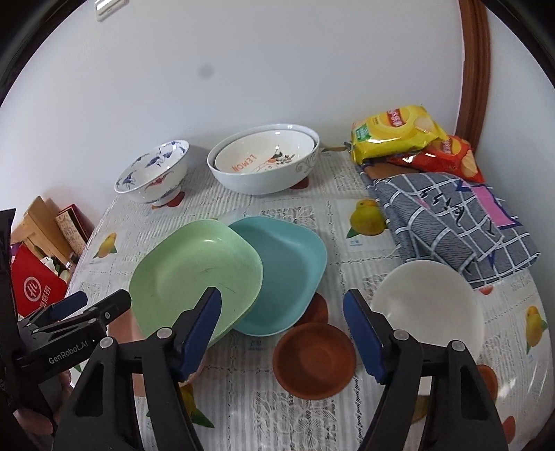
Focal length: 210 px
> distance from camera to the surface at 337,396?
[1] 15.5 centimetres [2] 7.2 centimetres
1
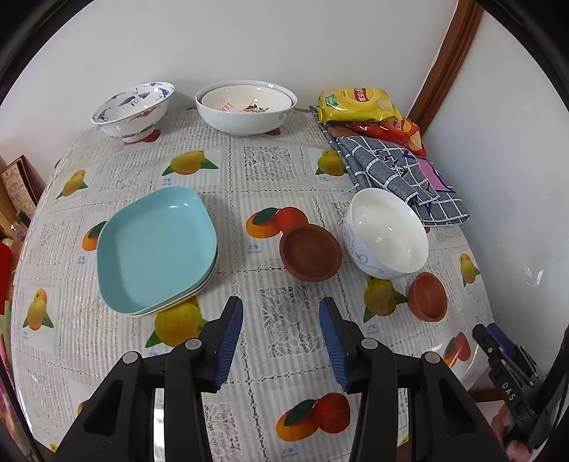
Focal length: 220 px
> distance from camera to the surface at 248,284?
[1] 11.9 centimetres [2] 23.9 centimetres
2
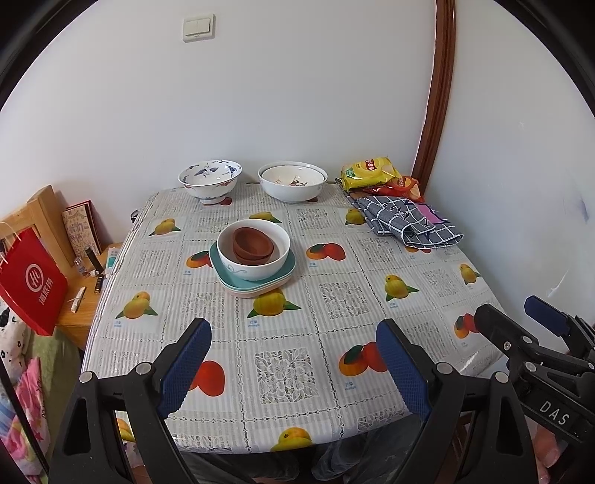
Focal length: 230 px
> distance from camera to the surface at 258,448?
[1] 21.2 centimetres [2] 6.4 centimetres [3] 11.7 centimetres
1
